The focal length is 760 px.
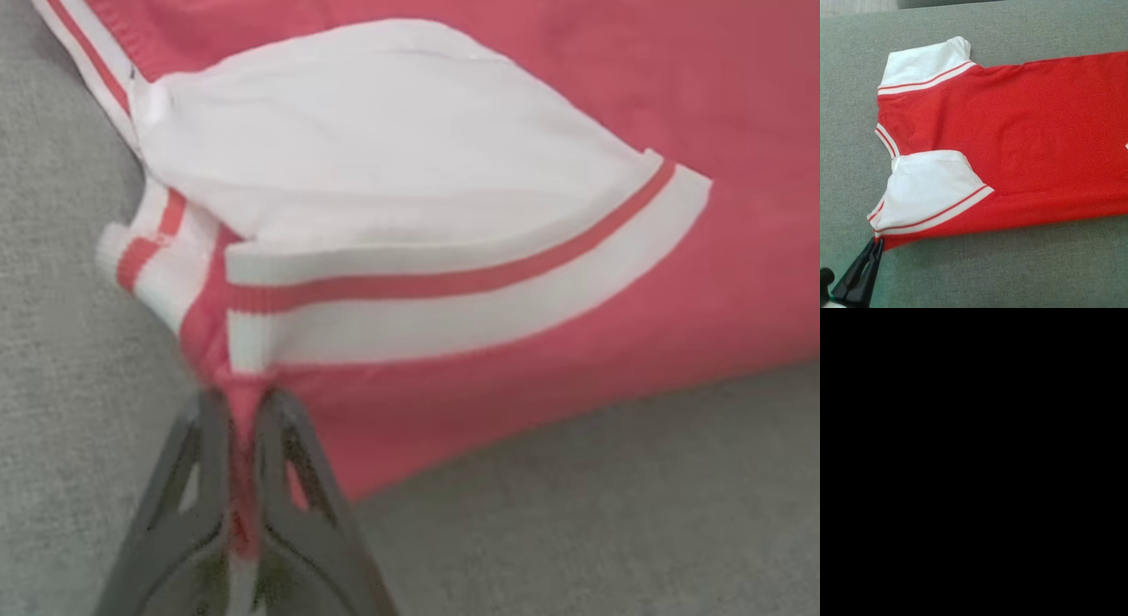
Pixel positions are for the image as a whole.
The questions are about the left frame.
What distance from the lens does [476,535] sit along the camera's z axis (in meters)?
0.166

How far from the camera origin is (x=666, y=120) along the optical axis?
0.282 metres

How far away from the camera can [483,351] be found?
13.6cm

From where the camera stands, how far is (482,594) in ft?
0.523

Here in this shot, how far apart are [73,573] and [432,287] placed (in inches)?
3.20

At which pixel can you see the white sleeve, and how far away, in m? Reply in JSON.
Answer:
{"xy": [380, 135], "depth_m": 0.179}

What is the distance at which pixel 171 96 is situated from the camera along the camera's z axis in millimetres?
186

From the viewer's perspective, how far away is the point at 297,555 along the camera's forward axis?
0.076 m

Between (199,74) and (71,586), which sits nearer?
(71,586)

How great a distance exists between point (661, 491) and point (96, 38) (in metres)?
0.186

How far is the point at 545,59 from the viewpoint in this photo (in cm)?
27.7

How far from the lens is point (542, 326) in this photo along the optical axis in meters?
0.146

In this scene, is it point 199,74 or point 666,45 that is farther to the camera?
point 666,45

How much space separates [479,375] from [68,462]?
78mm

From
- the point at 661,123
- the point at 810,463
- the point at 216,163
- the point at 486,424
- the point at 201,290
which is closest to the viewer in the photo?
the point at 201,290

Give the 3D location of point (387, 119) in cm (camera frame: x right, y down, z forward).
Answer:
(-0.6, -4.5, 18.4)

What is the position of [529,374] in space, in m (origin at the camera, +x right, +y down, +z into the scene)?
(0.021, 0.012, 0.145)

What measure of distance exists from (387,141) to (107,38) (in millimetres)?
87
